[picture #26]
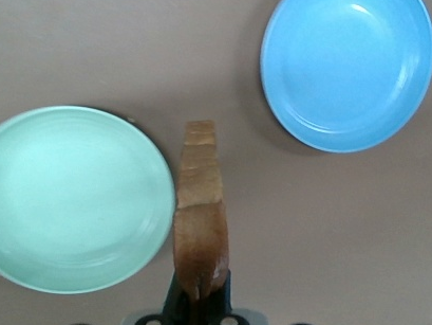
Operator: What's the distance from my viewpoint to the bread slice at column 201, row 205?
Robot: about 14.2 cm
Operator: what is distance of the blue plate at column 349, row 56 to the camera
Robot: about 43.9 cm
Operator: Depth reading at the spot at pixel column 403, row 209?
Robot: about 52.2 cm
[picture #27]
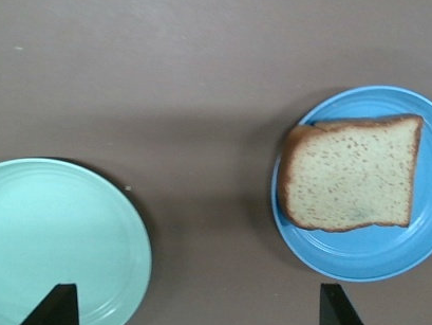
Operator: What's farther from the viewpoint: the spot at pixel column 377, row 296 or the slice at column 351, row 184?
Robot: the spot at pixel column 377, row 296
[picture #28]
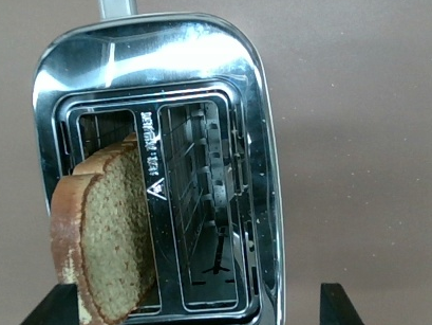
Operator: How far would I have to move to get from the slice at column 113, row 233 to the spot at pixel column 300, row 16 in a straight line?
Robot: about 28.5 cm
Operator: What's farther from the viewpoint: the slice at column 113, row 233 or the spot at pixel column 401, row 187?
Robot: the spot at pixel column 401, row 187
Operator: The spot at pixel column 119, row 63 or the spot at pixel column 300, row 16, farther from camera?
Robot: the spot at pixel column 300, row 16
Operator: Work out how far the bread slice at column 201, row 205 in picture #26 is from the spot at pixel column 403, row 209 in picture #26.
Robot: about 45.5 cm
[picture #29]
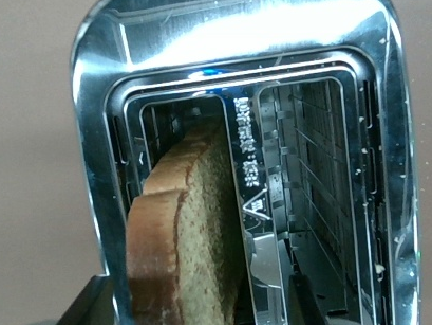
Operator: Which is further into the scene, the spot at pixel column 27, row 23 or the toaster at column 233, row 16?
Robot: the spot at pixel column 27, row 23
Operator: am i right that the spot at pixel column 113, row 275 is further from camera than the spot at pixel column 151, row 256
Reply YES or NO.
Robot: YES
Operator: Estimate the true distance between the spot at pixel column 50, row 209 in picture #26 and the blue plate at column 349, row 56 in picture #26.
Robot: about 35.7 cm
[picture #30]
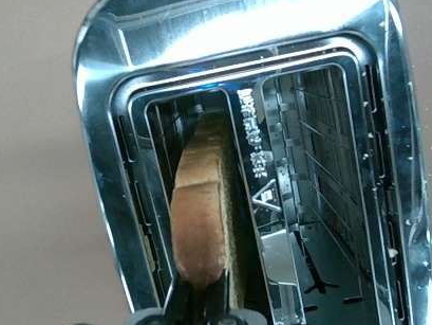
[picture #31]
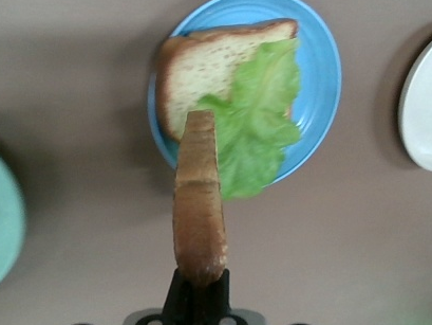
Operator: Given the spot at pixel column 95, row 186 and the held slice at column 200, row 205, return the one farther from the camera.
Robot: the spot at pixel column 95, row 186
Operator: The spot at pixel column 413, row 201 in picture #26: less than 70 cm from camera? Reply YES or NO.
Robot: YES
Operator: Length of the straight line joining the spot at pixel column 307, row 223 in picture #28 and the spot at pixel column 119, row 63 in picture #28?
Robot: about 29.1 cm
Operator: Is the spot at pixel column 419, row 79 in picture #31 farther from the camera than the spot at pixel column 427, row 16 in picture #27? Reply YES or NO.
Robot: YES
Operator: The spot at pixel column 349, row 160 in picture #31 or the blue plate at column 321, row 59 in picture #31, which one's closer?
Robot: the blue plate at column 321, row 59 in picture #31
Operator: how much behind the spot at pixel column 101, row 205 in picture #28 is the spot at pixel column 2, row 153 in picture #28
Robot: about 21.4 cm
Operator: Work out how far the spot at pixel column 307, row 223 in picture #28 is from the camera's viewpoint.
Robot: about 45.5 cm
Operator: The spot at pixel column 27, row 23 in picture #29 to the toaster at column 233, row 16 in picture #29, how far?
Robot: about 25.2 cm
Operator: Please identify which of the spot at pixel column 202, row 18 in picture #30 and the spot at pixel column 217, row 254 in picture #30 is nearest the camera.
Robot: the spot at pixel column 217, row 254 in picture #30
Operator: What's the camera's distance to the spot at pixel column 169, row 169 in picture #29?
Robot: about 18.3 cm
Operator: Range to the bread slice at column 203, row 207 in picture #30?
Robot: about 14.9 cm
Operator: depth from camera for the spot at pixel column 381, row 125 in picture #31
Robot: about 49.5 cm
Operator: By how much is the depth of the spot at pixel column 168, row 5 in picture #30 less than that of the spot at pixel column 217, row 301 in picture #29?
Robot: 3.9 cm
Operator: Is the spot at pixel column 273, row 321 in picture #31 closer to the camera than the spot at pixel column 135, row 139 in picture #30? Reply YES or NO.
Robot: NO
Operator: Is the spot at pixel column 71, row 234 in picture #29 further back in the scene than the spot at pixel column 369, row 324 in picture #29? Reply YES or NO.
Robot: YES
